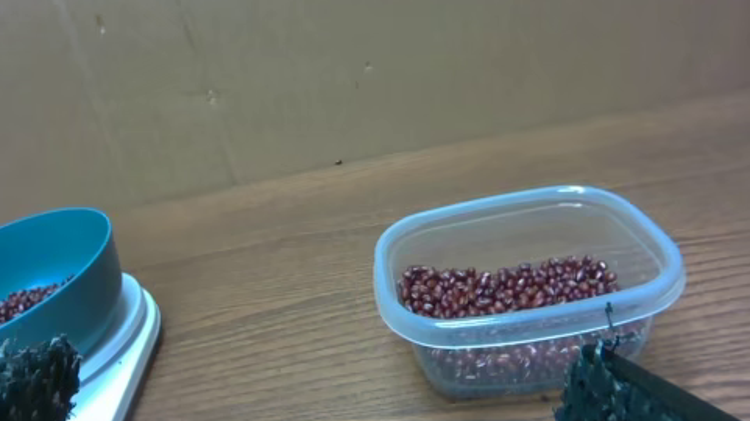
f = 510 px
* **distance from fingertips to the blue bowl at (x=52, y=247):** 403 millimetres
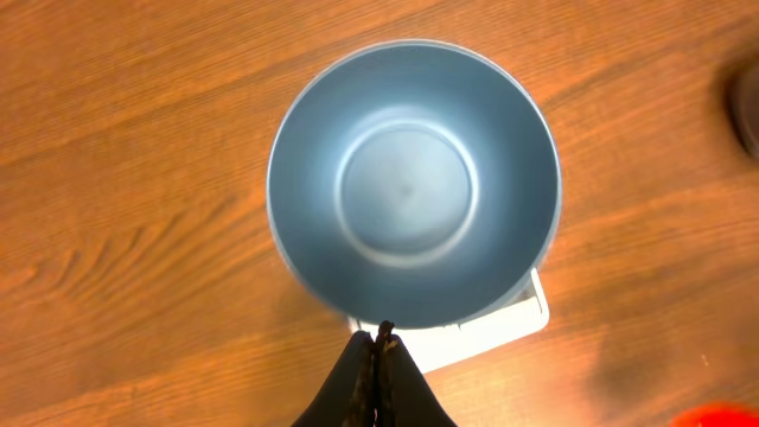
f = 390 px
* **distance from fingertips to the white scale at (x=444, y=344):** 232 millimetres
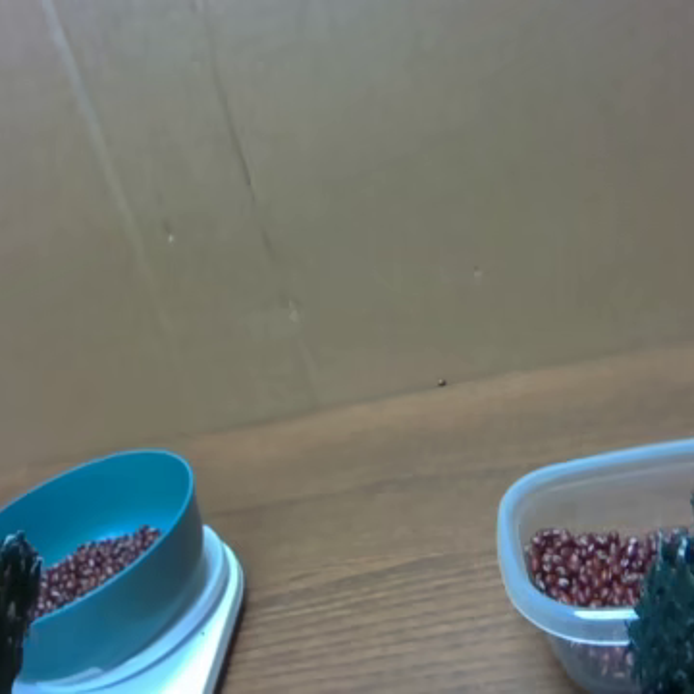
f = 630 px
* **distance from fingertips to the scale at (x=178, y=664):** 331 millimetres
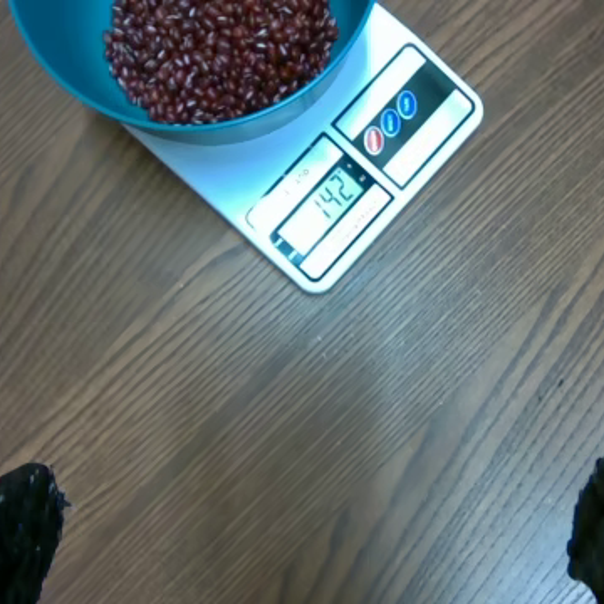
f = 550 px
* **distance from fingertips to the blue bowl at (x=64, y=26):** 271 millimetres
